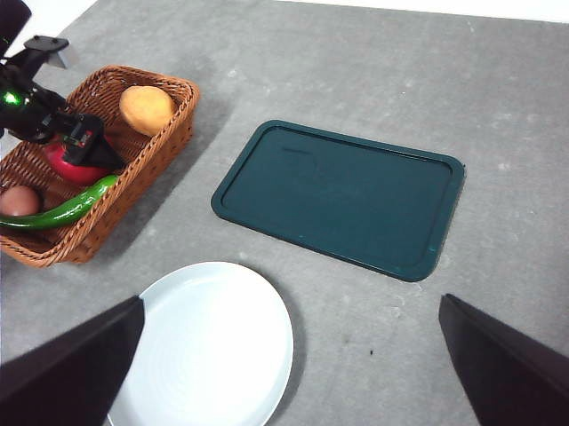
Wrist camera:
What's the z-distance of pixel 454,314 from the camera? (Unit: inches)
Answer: Around 4.4 in.
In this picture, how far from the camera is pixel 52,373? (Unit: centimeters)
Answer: That's 8.3 cm.
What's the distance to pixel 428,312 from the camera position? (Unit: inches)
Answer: That's 14.8 in.
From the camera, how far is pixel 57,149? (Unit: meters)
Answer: About 0.487 m.
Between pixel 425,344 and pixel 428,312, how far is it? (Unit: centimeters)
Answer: Approximately 3.0 cm.
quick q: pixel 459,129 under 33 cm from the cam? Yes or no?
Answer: No.
